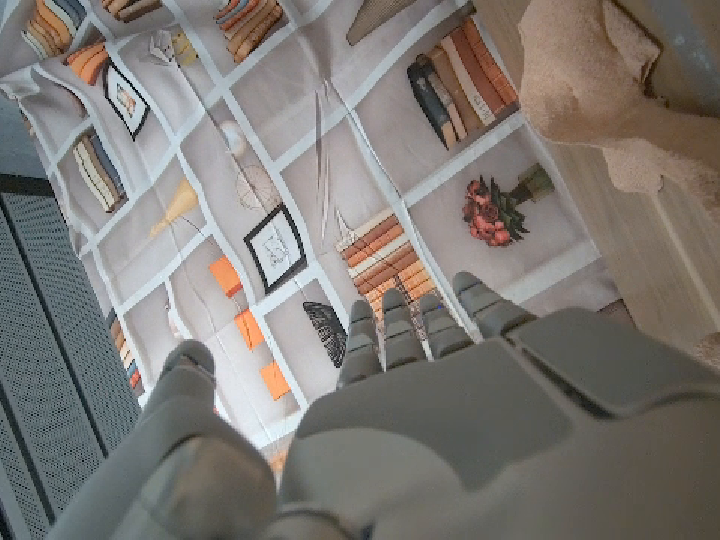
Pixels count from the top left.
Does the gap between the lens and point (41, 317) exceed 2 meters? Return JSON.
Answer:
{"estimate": false}
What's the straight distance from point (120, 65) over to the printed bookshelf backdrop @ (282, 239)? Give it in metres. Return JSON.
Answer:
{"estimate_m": 0.420}
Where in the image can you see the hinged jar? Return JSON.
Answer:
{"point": null}
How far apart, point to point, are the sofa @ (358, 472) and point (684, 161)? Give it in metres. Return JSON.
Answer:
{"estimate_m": null}
